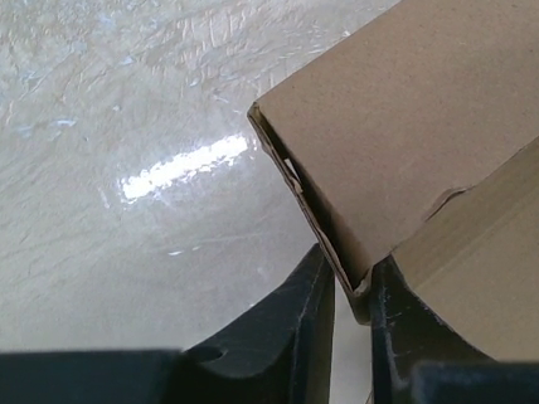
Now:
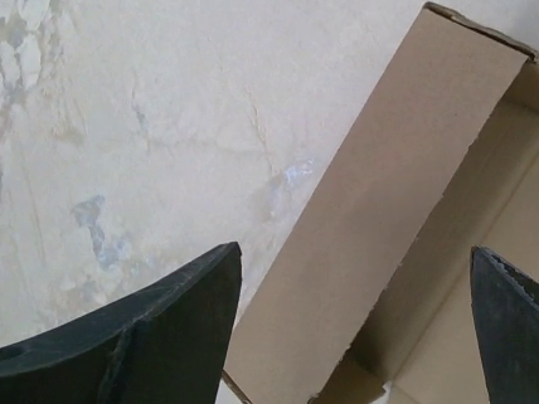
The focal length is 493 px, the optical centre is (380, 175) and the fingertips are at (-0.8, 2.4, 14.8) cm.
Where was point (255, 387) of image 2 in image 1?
[333, 158]
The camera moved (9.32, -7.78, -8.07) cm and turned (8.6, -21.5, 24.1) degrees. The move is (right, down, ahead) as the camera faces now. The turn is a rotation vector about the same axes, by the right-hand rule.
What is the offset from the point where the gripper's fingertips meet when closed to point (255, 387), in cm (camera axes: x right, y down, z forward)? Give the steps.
In image 1: (333, 158)
Lens distortion: small
Corrected for the turn = (333, 158) rotated by (-8.6, 21.5, -24.1) degrees = (530, 213)
Disparity in x = 530 − 255 = 275 px
Pixels from centre = 530 − 380 = 150 px
Depth = (focal length × move right − pixels from centre × move ahead) ÷ disparity = (493 × 9.32 − 150 × (-8.07)) ÷ 275 = (4594.76 − (-1210.5)) ÷ 275 = 5805.26 ÷ 275 = 21.1 cm
Right of the camera = (x − centre x) × depth ÷ focal length = (255 − 380) × 21.1 ÷ 493 = -5.3 cm
Down from the camera = (y − centre y) × depth ÷ focal length = (387 − 175) × 21.1 ÷ 493 = 9.1 cm
Offset = (right, down, depth) − fingertips = (-5.3, 9.1, 21.1) − (-0.8, 2.4, 14.8) = (-4.5, 6.7, 6.3) cm
Between the fingers? no
